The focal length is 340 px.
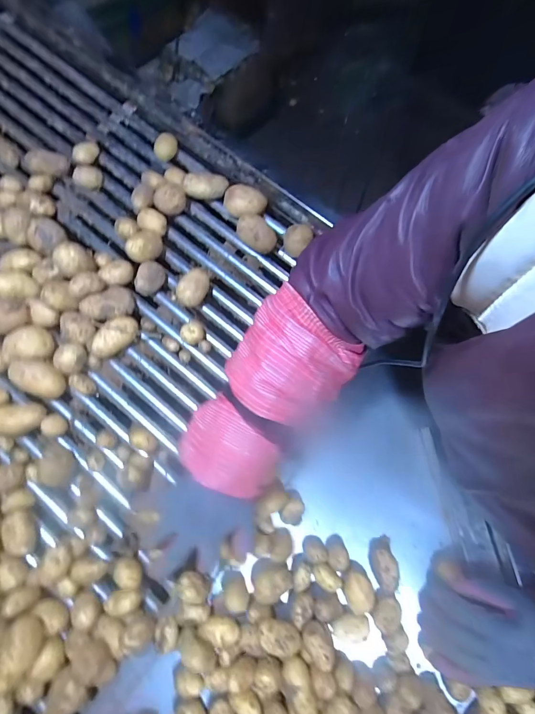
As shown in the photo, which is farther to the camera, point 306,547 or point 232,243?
point 232,243

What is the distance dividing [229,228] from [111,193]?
0.693 feet

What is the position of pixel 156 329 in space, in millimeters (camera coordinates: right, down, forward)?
(-169, -43, 526)

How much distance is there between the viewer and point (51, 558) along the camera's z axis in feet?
1.314

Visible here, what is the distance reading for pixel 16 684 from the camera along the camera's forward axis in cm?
36.7

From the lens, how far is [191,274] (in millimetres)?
510

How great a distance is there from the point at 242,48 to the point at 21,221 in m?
1.348

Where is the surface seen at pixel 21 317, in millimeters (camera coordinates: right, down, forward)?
(-333, -53, 464)

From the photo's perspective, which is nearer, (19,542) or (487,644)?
(487,644)

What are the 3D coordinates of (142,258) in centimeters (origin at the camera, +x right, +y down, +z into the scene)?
(-19.0, -14.9, 52.2)

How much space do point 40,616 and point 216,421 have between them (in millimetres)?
314

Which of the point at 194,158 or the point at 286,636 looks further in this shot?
the point at 194,158

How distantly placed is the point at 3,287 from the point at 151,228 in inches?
8.81

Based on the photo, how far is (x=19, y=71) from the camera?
2.051 feet

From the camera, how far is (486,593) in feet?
1.289

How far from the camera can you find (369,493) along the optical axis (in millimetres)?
596

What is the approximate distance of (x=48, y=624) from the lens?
39.7cm

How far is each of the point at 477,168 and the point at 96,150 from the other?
2.053 feet

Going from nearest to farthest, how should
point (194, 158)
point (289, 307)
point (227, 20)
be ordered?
1. point (289, 307)
2. point (194, 158)
3. point (227, 20)

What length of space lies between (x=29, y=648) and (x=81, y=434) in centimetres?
23.6

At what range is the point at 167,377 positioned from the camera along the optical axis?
51.2cm

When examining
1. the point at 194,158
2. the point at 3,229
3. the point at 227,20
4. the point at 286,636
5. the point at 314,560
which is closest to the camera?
the point at 286,636

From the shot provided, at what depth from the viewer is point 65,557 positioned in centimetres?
40.9
